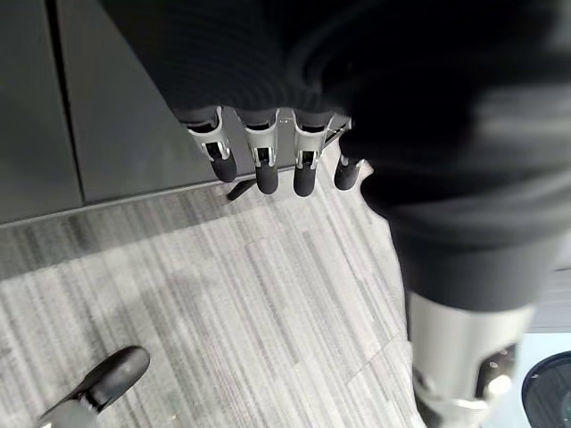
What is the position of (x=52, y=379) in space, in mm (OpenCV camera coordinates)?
(-394, 247, 457)

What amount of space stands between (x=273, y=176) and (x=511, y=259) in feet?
0.447

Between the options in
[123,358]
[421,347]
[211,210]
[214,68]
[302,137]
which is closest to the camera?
[214,68]

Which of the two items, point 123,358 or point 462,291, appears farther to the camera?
point 123,358

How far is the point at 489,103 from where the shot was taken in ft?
0.160

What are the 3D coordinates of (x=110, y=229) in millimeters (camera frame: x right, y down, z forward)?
(-360, -2, 557)

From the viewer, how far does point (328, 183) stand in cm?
95.1

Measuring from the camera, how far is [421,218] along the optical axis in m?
0.067

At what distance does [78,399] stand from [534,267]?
0.628 metres

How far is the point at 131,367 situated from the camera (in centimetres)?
50.7

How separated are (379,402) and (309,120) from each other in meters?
0.928

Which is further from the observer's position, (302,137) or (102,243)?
(102,243)

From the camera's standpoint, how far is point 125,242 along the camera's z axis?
0.566 m

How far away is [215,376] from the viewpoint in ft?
1.943

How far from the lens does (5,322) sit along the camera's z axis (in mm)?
443

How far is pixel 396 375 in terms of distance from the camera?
2.906 feet

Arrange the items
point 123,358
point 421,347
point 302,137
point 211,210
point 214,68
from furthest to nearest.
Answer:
point 211,210 > point 123,358 > point 302,137 > point 421,347 > point 214,68

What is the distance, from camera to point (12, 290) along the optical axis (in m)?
0.458

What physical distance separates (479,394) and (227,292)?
23.75 inches

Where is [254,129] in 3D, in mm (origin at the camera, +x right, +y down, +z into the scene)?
(-17, -50, 136)

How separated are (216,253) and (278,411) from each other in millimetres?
397

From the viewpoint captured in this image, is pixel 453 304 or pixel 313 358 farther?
pixel 313 358

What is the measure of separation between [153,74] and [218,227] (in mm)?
623
